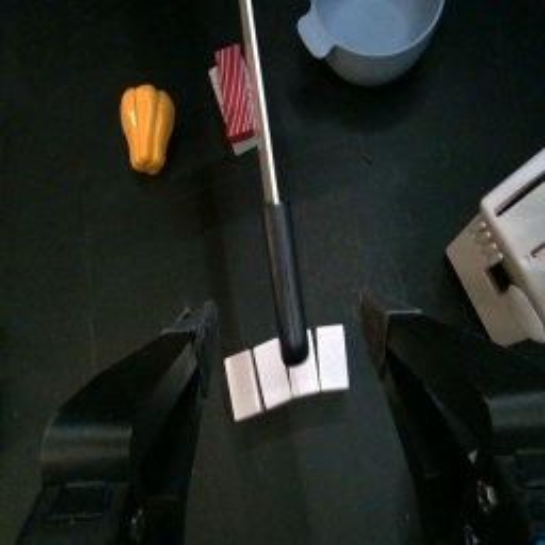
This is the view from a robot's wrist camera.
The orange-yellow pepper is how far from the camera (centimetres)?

Somewhere near 33 cm.

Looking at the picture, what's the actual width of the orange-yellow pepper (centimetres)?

That'd be about 5 cm.

